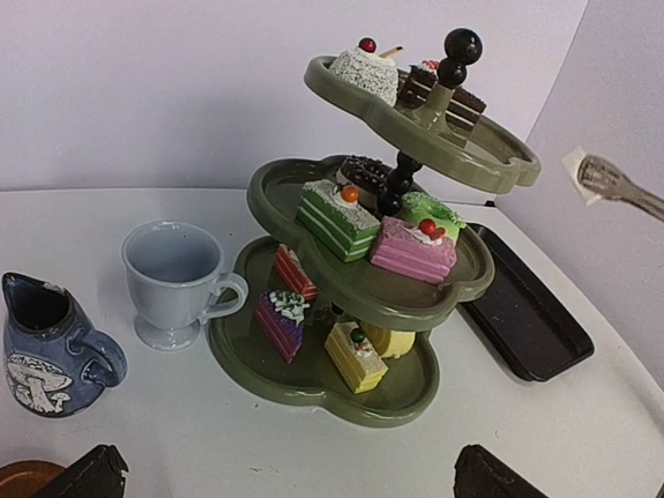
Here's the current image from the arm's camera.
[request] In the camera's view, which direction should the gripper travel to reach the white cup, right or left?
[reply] Left
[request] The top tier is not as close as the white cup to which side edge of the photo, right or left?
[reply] Left
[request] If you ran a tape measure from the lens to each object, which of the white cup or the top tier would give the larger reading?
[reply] The white cup
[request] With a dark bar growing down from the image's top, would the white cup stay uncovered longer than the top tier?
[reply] Yes
